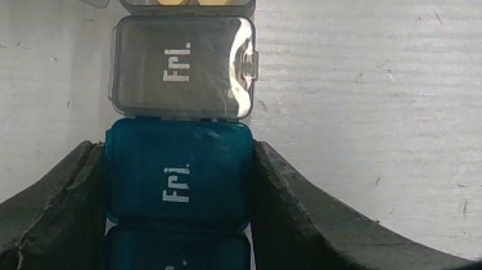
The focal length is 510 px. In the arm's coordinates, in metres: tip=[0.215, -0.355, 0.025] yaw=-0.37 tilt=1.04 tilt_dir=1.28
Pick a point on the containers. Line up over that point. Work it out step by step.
Containers: pixel (179, 178)
Where the gripper would land: (179, 154)
Gap right in the image ≈ 0.003 m
Gap up in the image ≈ -0.007 m
Image right, in the arm's axes = (cos(yaw), sin(yaw)) = (cos(-0.37), sin(-0.37)) = (0.932, -0.362)
Image up, in the arm's axes = (-sin(yaw), cos(yaw)) = (0.362, 0.932)
Move = gap right × image right + gap up × image up = 0.003 × (0.932, -0.362) + (-0.007) × (0.362, 0.932) = (0.000, -0.008) m
Goal = tip + move = (0.215, -0.355) + (0.000, -0.008) = (0.215, -0.363) m
Length of the move = √(0.000² + (-0.008)²) = 0.008 m
Lined up before the move (within 0.02 m)? 0.008 < 0.02, so yes
